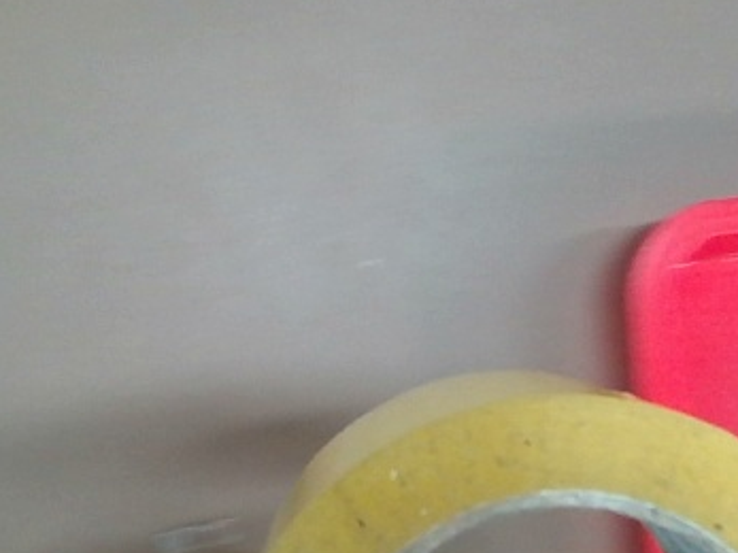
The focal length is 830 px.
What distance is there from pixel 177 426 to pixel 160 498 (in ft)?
0.100

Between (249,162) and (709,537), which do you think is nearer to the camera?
(709,537)

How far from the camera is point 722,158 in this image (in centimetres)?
36.0

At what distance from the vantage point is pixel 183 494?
0.326 meters

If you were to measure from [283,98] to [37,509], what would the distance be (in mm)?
192

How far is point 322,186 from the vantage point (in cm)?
33.7

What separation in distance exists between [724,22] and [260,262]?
221 millimetres

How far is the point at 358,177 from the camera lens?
339mm

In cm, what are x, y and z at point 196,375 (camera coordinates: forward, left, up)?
(32.9, 7.0, -4.0)

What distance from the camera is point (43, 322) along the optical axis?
0.321m

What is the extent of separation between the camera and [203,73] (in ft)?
1.090

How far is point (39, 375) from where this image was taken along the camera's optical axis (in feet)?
1.051

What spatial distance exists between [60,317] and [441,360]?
0.155m

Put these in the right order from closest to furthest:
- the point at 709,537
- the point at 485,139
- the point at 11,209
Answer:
the point at 709,537
the point at 11,209
the point at 485,139

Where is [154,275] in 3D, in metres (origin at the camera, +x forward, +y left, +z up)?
(0.327, 0.086, 0.000)

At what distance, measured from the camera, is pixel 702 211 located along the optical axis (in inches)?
12.92

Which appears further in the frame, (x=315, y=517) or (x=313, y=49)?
(x=313, y=49)

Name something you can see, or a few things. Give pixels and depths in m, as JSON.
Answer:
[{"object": "tape", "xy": [568, 475], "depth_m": 0.119}]
